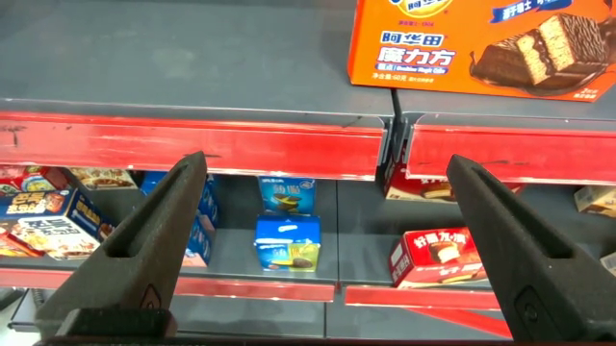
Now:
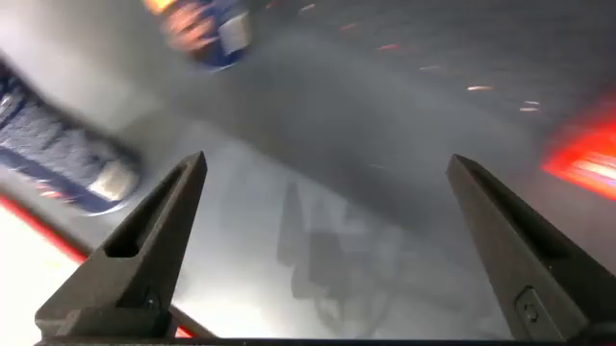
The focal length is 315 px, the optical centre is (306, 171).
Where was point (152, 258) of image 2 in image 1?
on the gripper
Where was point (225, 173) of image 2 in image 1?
[153, 31]
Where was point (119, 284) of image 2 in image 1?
on the gripper
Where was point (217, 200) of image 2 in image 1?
[146, 58]
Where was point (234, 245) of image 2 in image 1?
[174, 97]
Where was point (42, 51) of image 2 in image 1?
out of view
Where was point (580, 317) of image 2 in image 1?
on the gripper
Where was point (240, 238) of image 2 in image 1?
[181, 89]
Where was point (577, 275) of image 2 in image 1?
on the gripper
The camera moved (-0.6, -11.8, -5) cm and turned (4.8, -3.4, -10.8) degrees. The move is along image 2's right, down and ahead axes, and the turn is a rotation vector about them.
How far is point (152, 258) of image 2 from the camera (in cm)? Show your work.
Same point in image 1: it moves with the camera, so can't triangulate
Depth ≈ 8.0 cm
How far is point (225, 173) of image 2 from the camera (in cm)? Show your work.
Same point in image 1: (153, 31)
Lens distortion: small
With the camera's turn undone = (153, 31) rotated by (-4.8, 3.4, 10.8) degrees = (205, 42)
Shift in y = 42 - 173 = -131 px
Pixels from centre = 42 - 171 = -129 px
Depth = (focal length · move down - pixels from centre · move ahead) / shift = (315 · (-11.8) - (-129) · (-5)) / (-131) = (-3717 - 645) / (-131) = -4362 / (-131) = 33.3 cm
